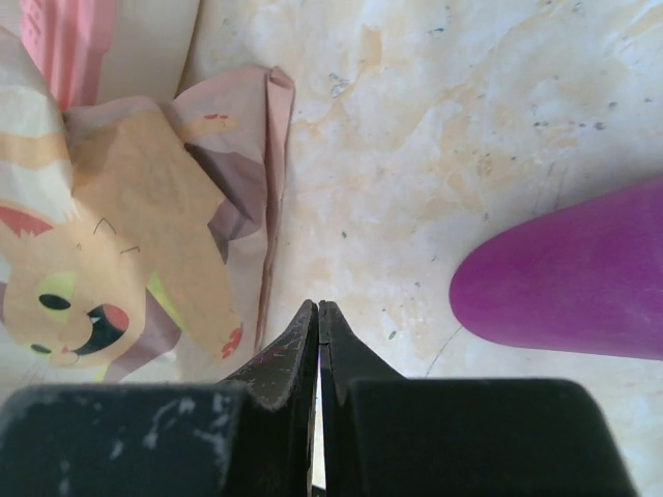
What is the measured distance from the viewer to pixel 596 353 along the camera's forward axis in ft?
0.46

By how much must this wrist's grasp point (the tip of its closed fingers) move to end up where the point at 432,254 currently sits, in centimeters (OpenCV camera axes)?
(5.4, -1.9, 5.3)

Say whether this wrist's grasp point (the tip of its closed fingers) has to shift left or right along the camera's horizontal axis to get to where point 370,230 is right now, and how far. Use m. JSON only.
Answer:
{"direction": "right", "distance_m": 0.025}

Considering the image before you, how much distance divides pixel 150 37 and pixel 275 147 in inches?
3.67

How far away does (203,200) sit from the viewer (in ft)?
0.68

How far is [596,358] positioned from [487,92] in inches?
4.77

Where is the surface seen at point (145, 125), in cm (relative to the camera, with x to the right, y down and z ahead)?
(-8.9, -6.0, 19.3)

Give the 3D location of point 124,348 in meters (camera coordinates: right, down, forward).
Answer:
(-0.107, 0.050, 0.208)

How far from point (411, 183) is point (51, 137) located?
0.16m

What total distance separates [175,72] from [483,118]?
202 millimetres

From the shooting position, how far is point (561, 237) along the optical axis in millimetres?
139

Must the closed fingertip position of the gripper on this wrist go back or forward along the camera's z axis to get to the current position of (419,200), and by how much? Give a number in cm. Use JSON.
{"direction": "forward", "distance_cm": 5.1}

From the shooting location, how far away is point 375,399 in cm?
3.3

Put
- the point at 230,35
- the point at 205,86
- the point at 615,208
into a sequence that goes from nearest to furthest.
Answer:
the point at 615,208
the point at 205,86
the point at 230,35

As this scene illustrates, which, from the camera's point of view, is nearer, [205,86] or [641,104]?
[641,104]

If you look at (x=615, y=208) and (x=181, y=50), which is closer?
(x=615, y=208)

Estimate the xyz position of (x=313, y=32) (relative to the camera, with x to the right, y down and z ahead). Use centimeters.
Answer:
(-1.0, -11.6, 21.4)

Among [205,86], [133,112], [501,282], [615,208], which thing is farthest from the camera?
[205,86]

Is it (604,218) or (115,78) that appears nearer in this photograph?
(604,218)

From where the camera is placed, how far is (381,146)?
205mm

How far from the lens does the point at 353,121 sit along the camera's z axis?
21.2cm

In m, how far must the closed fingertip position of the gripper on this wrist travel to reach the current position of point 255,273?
0.11

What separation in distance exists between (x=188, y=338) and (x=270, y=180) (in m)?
0.10

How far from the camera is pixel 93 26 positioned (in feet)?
0.64

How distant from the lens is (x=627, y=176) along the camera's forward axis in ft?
0.49

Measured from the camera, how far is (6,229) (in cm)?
18.0
